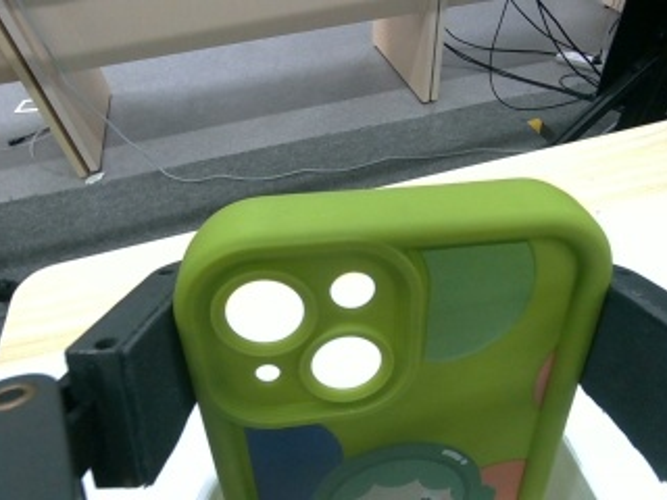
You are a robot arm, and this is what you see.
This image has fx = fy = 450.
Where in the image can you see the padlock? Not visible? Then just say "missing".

missing

